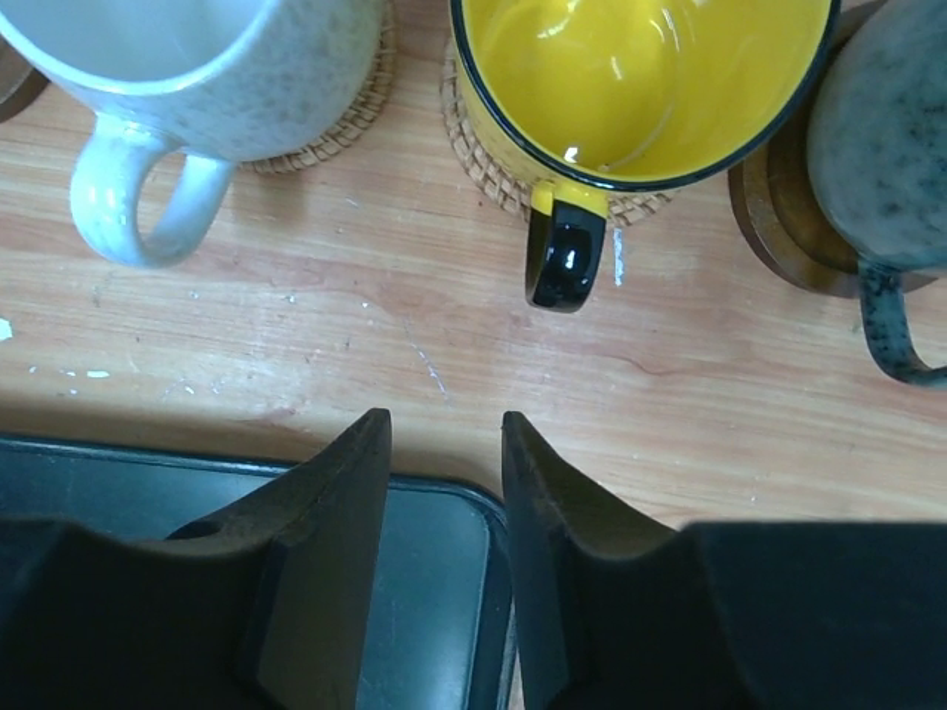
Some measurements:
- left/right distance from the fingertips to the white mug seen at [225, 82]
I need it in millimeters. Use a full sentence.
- To be in line with the white mug seen at [225, 82], the fingertips should slide 50 millimeters left.
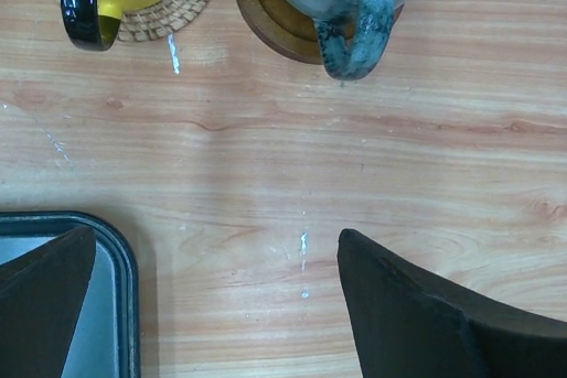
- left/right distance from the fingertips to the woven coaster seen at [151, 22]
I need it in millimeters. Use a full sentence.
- To be in line with the woven coaster seen at [151, 22], the fingertips should slide 42 millimeters left.
